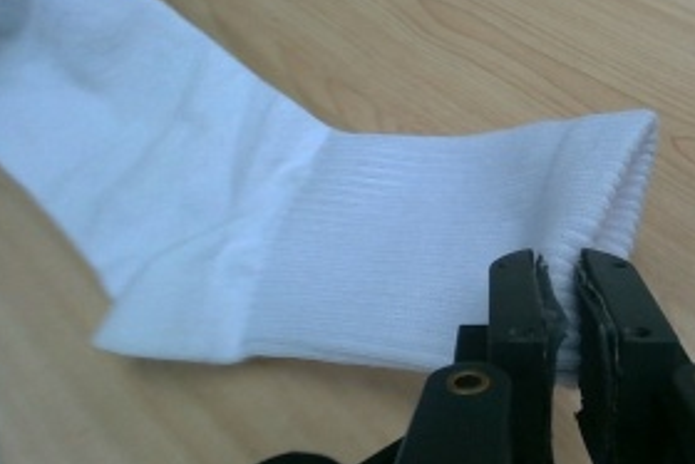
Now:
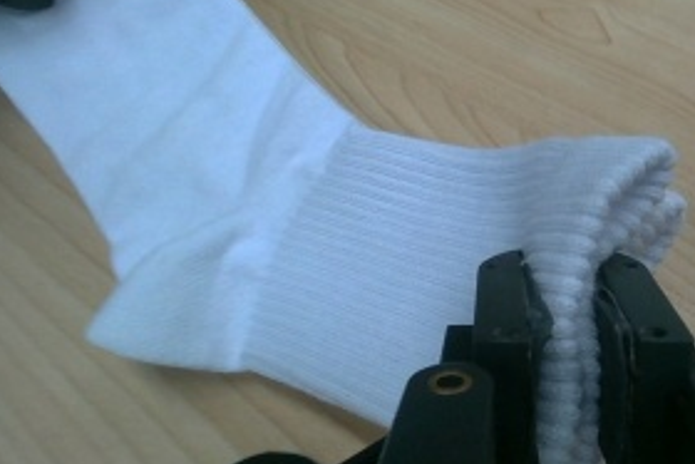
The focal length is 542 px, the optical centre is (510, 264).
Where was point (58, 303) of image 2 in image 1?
[106, 461]
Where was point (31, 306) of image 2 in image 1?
[74, 461]
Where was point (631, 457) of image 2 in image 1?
on the gripper
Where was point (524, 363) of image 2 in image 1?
on the gripper
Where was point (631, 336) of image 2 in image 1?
on the gripper
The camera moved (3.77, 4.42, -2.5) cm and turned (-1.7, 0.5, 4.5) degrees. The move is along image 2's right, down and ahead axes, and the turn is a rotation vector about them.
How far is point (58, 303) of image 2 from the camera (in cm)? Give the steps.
Match in image 1: (106, 461)
Lens distortion: small
Without the rotation = (106, 461) rotated by (1.7, -0.5, -4.5) degrees = (119, 475)
Shift in y = 475 - 303 = 172 px
Pixels from centre = 475 - 264 = 211 px
Depth = (focal length * move down - pixels from centre * move ahead) / shift = (542 * 4.42 - 211 * (-2.5)) / 172 = (2395.64 - (-527.5)) / 172 = 2923.14 / 172 = 17.0 cm
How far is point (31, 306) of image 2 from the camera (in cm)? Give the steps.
Match in image 1: (74, 461)
Lens distortion: small
Without the rotation = (74, 461) rotated by (1.7, -0.5, -4.5) degrees = (87, 478)
Shift in y = 478 - 306 = 172 px
Pixels from centre = 478 - 264 = 214 px
Depth = (focal length * move down - pixels from centre * move ahead) / shift = (542 * 4.42 - 214 * (-2.5)) / 172 = (2395.64 - (-535)) / 172 = 2930.64 / 172 = 17.0 cm
